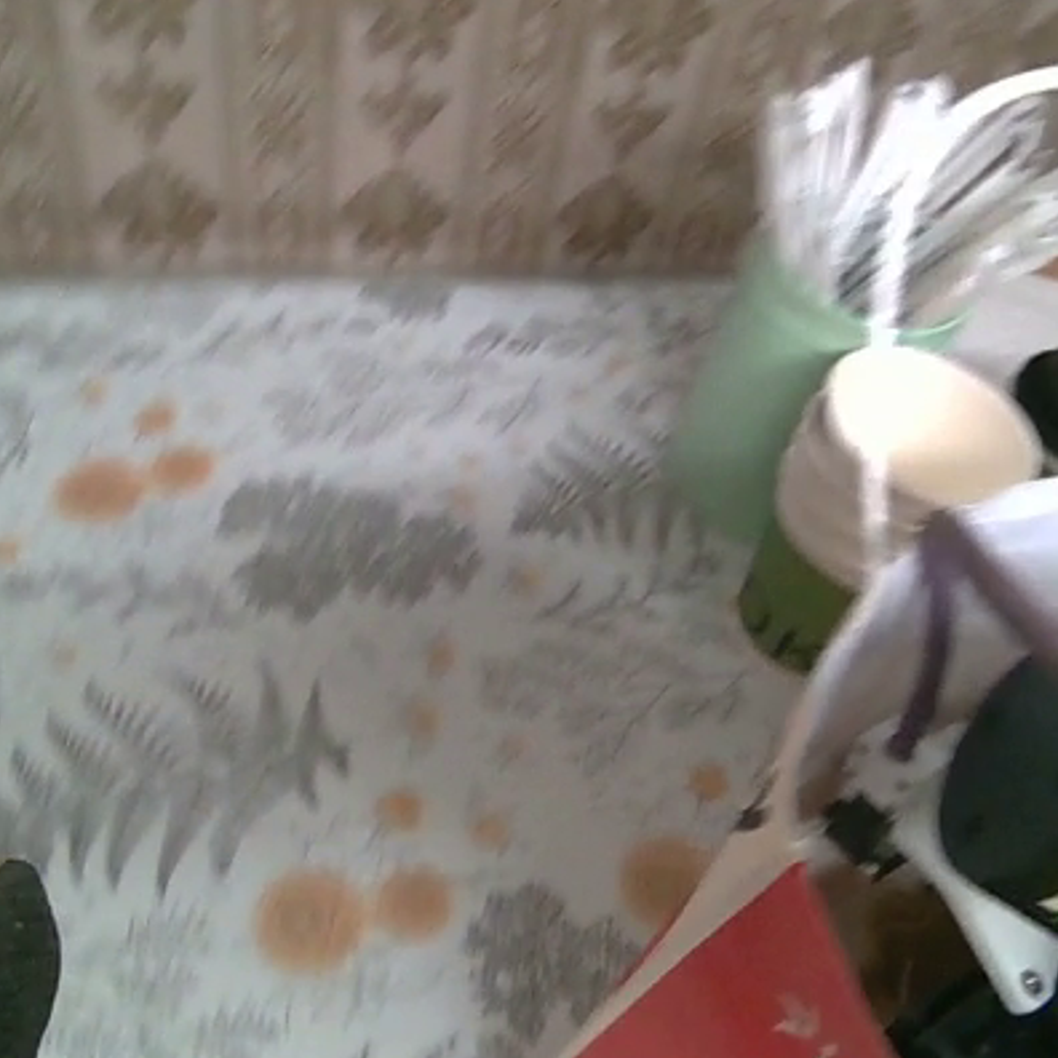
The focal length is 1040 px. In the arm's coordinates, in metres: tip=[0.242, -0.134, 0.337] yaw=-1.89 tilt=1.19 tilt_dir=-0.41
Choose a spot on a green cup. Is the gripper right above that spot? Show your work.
Green cup: pixel (781, 335)
Going straight down, the gripper lands: below the picture
Offset right in the picture ≈ 0.148 m
Offset up in the picture ≈ 0.344 m
Picture right, in the arm's axes = (cos(yaw), sin(yaw)) = (cos(-1.89), sin(-1.89)) = (-0.314, -0.949)
Picture up, in the arm's axes = (-sin(yaw), cos(yaw)) = (0.949, -0.314)
Move = offset right * picture right + offset up * picture up = 0.148 * (-0.314, -0.949) + 0.344 * (0.949, -0.314) = (0.280, -0.248) m
Target = tip + move = (0.242, -0.134) + (0.280, -0.248) = (0.522, -0.382) m
Distance to move = sqrt(0.280^2 + (-0.248)^2) = 0.374 m
Lined up (within 0.02 m)? 0.374 >= 0.02, so no
